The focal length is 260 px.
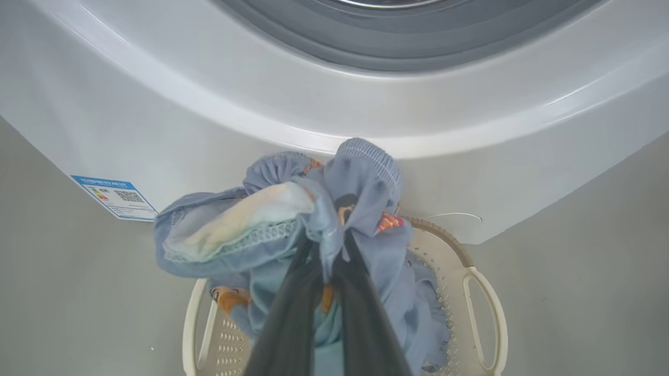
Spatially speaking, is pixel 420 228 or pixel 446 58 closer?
pixel 446 58

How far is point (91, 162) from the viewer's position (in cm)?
24.4

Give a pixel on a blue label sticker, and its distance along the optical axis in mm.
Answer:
[114,197], 307 mm

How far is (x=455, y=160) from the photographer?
0.774 ft

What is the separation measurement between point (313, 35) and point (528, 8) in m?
0.123

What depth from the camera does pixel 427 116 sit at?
20.8 centimetres

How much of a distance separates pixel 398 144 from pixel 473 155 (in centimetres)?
6.5

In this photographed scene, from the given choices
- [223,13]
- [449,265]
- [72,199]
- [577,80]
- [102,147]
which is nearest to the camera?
[223,13]

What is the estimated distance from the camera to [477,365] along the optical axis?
0.262 metres

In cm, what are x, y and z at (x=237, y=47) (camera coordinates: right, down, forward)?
(-6.0, -8.7, 15.9)

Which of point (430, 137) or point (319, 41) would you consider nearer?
point (319, 41)

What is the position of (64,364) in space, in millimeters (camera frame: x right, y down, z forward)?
(-319, 209, 292)

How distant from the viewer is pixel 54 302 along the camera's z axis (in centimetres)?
31.8

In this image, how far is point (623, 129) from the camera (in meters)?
0.194

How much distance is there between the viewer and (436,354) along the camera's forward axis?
27.9 centimetres

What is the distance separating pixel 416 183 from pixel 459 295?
144mm

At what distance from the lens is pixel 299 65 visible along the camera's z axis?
0.172m

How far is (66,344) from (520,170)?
0.546m
